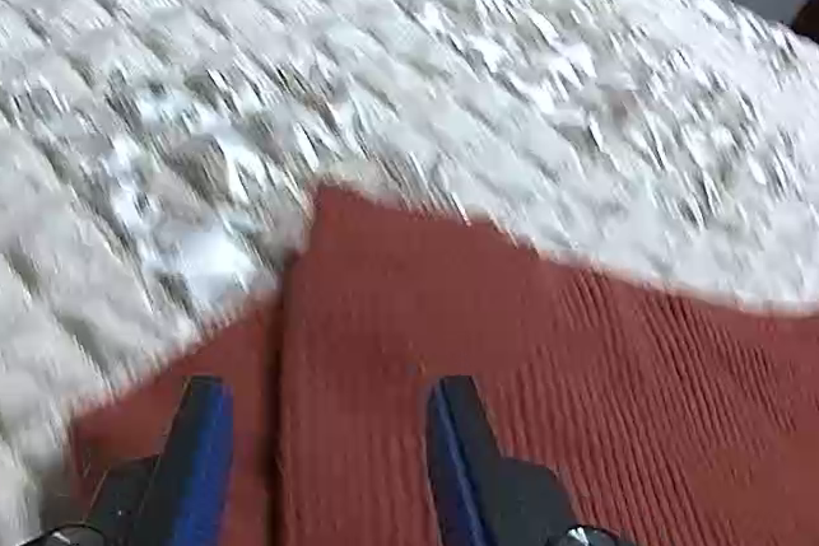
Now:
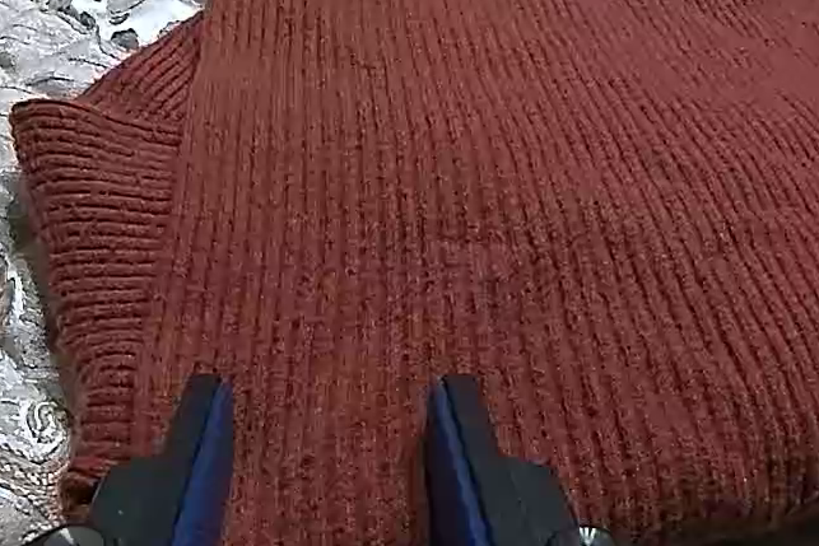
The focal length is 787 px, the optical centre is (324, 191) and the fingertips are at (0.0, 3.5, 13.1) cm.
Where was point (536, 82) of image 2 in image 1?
[589, 460]
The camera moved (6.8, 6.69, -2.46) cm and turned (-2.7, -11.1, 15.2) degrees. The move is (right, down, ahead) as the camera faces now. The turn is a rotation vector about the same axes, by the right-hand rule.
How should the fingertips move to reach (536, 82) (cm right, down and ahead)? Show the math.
In image 1: (589, 460)
Lens distortion: too large to triangulate
Depth by eye: about 18.7 cm
Right of the camera: about 5.2 cm
Down from the camera: about -2.7 cm
Offset = (right, down, depth) - fingertips = (5.2, -2.7, 18.7) - (0.0, 3.5, 13.1) = (5.2, -6.2, 5.6) cm
Between the fingers? no
